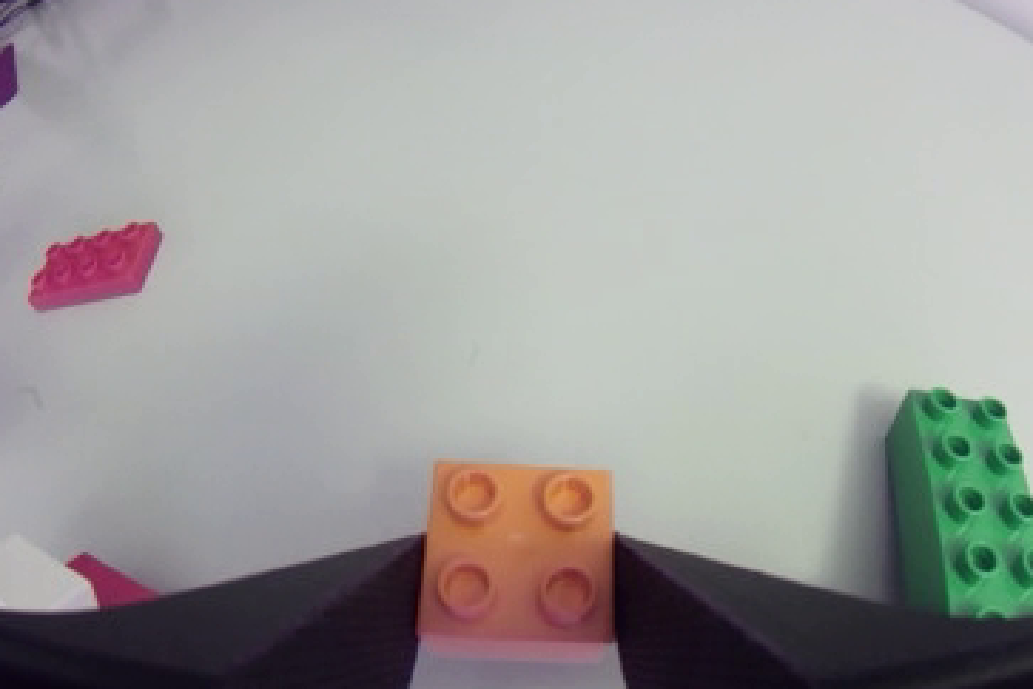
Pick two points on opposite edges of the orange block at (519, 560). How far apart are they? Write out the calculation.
Actual span ≈ 3.0 cm
Opposite edges: (514, 655), (524, 467)
Span in the image = sqrt((524 - 514)^2 + (655 - 467)^2) = 188 px
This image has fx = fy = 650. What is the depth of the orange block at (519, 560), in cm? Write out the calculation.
Depth = focal length * actual span / span in the image = 650 * 3.0 / 188 = 10.4 cm
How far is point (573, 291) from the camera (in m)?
0.198
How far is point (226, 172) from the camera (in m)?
0.255
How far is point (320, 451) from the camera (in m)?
0.176
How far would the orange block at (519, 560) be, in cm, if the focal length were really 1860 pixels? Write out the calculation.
Depth = focal length * actual span / span in the image = 1860 * 3.0 / 188 = 29.7 cm
